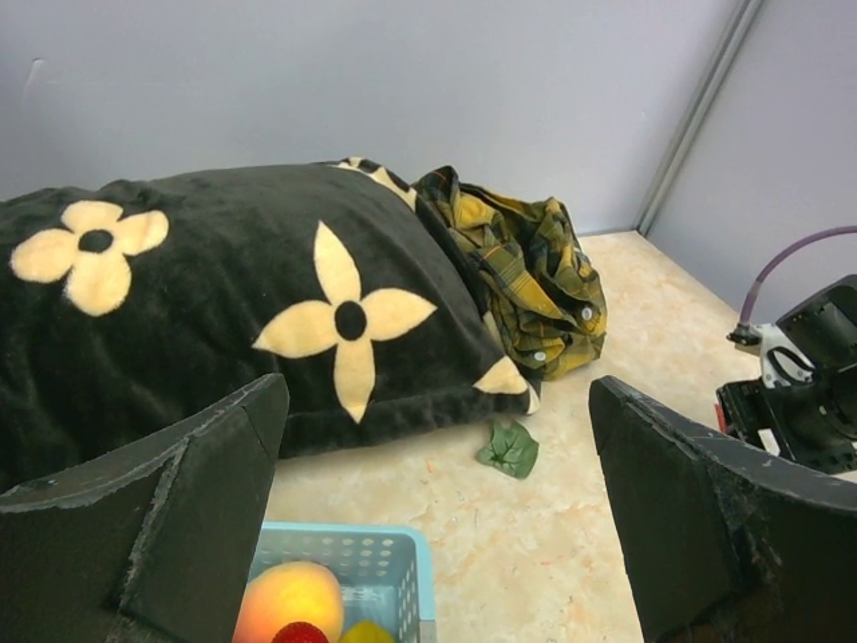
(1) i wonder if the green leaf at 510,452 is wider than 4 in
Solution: no
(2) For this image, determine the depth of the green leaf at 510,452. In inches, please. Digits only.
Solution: 21.8
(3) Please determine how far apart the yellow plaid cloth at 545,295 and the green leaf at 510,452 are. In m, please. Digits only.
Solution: 0.169
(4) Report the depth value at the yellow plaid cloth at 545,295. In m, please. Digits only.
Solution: 0.533
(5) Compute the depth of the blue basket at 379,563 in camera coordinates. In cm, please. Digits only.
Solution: 40.7
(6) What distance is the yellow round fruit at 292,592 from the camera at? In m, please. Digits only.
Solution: 0.350
